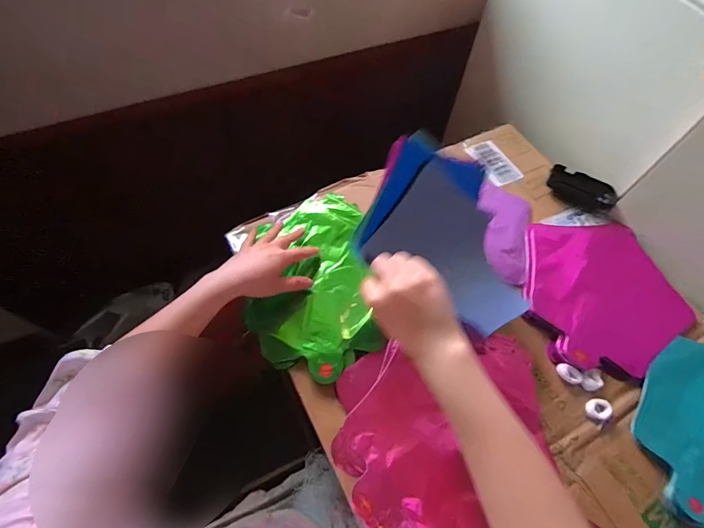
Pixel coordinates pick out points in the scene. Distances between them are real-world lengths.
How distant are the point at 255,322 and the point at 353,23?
0.766m

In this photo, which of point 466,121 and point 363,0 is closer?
point 363,0

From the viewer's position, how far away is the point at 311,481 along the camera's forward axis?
664 millimetres

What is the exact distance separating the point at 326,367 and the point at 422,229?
0.231 m

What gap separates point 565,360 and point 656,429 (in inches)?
5.27

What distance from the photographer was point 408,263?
376 millimetres

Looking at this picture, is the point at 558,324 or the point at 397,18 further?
the point at 397,18

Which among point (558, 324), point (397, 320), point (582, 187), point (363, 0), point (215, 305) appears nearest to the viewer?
point (397, 320)

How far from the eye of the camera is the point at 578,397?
492 mm

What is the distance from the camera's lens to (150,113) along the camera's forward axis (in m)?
0.786

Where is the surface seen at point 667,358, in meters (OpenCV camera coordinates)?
(0.441, 0.132, 0.530)

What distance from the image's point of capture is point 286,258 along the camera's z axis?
19.76 inches

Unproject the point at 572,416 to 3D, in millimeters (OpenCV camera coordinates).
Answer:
(281, 194, 482)

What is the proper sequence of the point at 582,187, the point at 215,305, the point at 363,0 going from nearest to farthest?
the point at 215,305, the point at 582,187, the point at 363,0

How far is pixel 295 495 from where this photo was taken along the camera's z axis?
64.5cm

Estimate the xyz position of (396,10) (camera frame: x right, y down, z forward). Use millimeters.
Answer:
(105, -600, 897)

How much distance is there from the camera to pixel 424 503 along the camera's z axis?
16.57 inches

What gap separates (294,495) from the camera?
0.647 m

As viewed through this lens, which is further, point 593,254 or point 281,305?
point 593,254

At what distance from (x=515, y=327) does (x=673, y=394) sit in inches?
8.57

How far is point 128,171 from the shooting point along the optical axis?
797 millimetres

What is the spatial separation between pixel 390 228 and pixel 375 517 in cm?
34.7

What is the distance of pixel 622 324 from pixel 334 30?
854 mm
